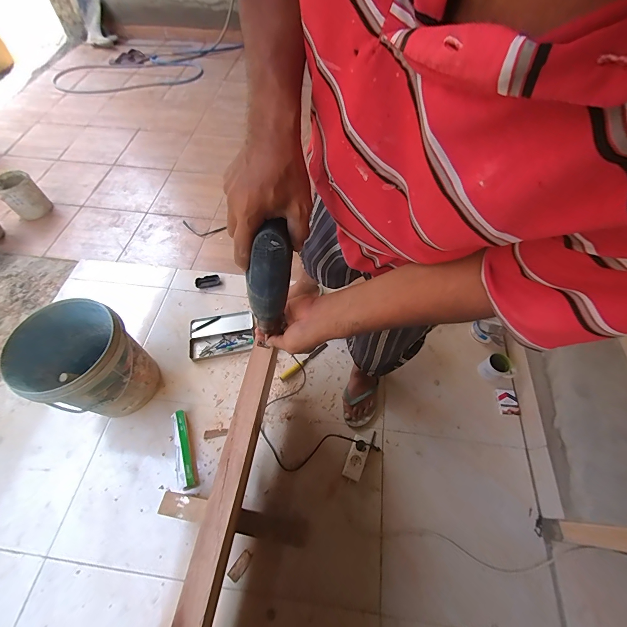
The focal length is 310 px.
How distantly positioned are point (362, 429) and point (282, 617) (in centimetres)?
55.9

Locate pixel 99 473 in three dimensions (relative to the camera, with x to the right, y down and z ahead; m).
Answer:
(-0.724, 0.542, 1.051)

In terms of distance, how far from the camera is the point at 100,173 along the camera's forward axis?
1.939m

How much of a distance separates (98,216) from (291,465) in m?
1.706

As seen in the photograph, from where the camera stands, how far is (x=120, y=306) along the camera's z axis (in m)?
1.357

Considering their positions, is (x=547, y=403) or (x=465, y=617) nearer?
(x=465, y=617)

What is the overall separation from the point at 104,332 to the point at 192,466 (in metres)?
0.565

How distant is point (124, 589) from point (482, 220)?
4.203 ft

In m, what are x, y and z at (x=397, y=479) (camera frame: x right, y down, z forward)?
(0.277, 0.550, 1.027)

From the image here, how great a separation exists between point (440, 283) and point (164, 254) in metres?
1.555

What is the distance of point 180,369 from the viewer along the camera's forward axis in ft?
4.022

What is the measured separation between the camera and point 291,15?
0.954 ft

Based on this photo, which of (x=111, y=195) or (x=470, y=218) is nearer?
(x=470, y=218)

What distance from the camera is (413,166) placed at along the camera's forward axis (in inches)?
9.77

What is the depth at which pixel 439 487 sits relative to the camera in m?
1.024

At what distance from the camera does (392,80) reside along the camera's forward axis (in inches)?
8.46

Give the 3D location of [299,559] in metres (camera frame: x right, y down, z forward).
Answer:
(-0.040, 0.720, 0.907)

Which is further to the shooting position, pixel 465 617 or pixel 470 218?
pixel 465 617

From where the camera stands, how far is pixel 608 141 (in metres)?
0.142

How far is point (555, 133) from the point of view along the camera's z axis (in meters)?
0.156

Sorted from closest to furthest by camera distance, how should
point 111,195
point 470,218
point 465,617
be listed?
1. point 470,218
2. point 465,617
3. point 111,195

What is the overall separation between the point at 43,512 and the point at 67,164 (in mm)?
1985

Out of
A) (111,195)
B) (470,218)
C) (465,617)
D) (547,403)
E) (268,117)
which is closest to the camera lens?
(470,218)
